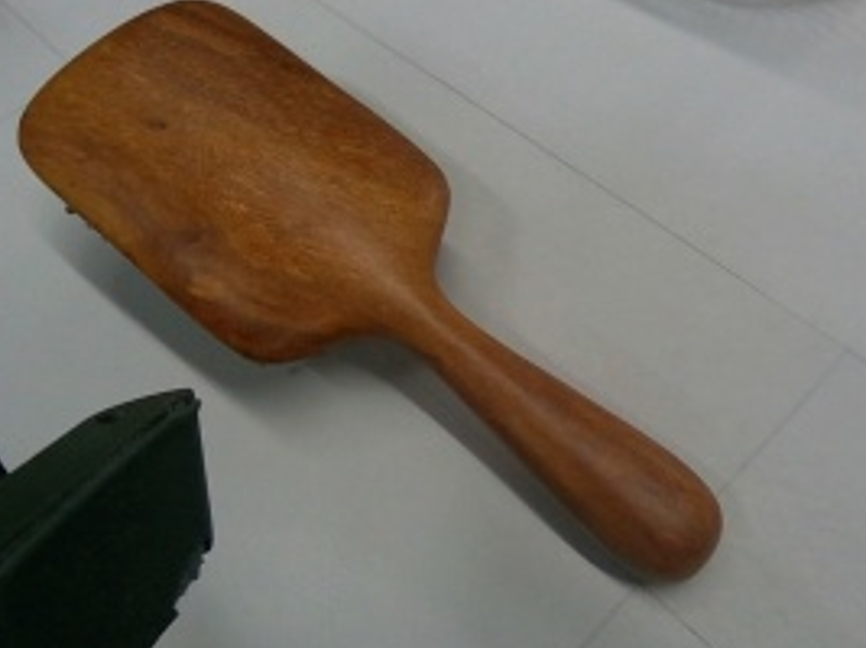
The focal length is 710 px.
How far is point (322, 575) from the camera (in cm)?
19.5
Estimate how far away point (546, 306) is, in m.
0.224
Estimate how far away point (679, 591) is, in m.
0.184
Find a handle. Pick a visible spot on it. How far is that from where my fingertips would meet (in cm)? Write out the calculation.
Where the fingertips would meet: at (544, 419), depth ≈ 11.2 cm
Handle: at (630, 490), depth ≈ 17.6 cm
Ahead = object depth - fingertip depth = 17.6 - 11.2 = 6.4 cm
Right of the fingertips ≈ 2.7 cm
Down from the fingertips ≈ 2.2 cm
Straight-line distance = sqrt(ahead^2 + right^2 + down^2) = sqrt(6.4^2 + 2.7^2 + 2.2^2) = 7.3 cm
